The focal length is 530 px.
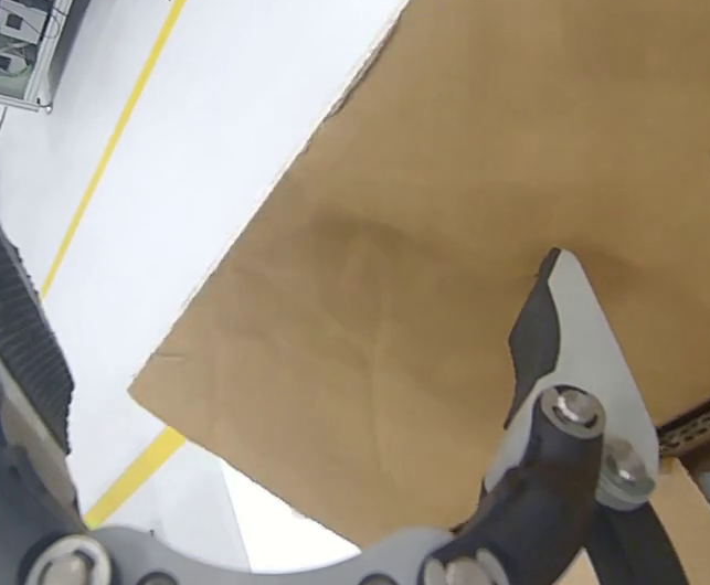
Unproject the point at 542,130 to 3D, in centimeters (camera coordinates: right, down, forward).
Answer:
(3.9, -3.4, 11.4)

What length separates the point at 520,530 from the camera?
76mm

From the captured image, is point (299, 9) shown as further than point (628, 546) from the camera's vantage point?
Yes

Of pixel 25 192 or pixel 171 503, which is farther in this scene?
pixel 25 192

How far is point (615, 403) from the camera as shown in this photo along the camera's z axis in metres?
0.10

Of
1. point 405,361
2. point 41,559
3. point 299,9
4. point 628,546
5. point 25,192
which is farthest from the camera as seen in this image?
point 25,192

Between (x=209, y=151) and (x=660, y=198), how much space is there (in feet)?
5.97

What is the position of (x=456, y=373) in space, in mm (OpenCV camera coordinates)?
(27, 22, 154)

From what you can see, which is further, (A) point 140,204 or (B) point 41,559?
(A) point 140,204

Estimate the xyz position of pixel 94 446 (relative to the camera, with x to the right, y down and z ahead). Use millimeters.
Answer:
(-1172, 707, 2310)

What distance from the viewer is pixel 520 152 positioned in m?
0.12

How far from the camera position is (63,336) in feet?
8.76

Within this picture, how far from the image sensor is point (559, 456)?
0.276 ft

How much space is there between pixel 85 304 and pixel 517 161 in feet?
8.96

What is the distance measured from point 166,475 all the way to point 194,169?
3.595 feet

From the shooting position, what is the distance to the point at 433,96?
111 mm

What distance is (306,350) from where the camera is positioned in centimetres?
15.6

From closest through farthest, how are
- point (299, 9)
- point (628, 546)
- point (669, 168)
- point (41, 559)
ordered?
point (41, 559) < point (628, 546) < point (669, 168) < point (299, 9)

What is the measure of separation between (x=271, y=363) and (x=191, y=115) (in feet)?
6.33

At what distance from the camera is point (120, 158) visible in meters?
2.30

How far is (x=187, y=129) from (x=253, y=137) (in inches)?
17.37

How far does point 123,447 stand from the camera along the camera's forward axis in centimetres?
211.0

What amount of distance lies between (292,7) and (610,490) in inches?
66.26
